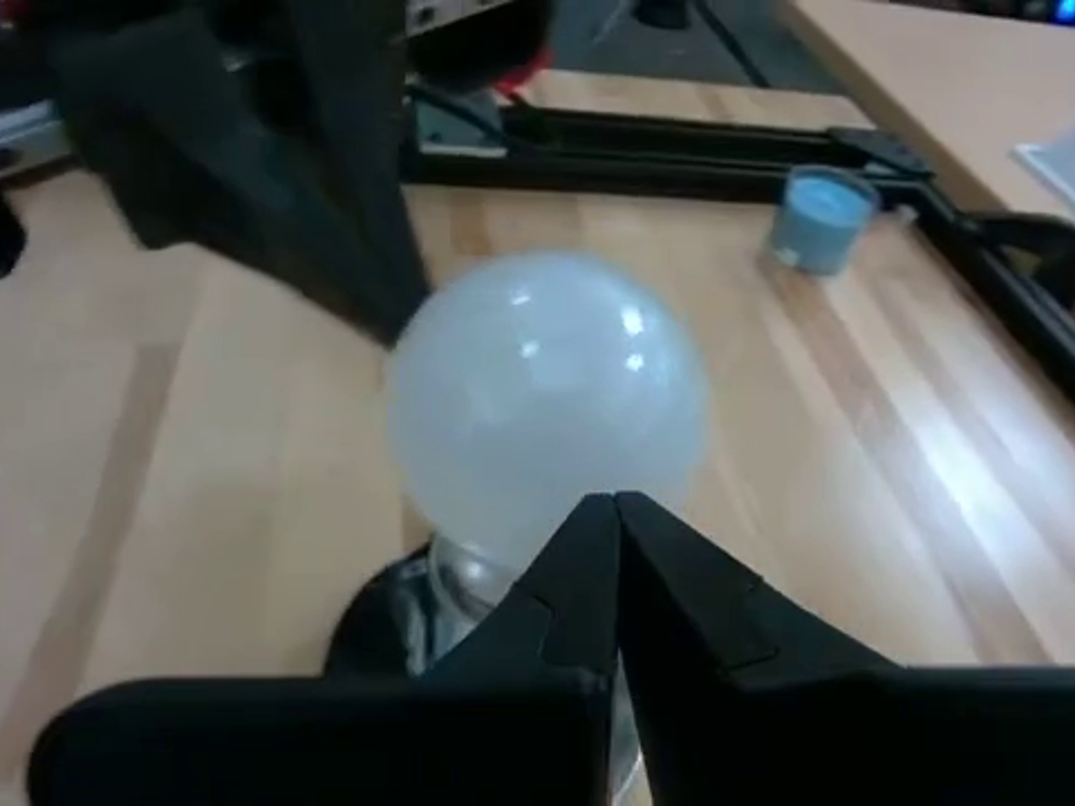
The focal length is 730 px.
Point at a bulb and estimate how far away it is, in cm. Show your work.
Location: (545, 366)
Edge pixels: (401, 462), (685, 336)
Apparent size = sqrt((685 - 401)**2 + (462 - 336)**2) = 311 px
Physical size ~ 5.8 cm
Depth = focal length * physical size / apparent size = 730 * 5.8 / 311 = 13.6 cm
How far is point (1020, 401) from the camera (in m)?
0.365
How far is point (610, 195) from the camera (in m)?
0.446
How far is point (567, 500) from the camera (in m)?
0.130
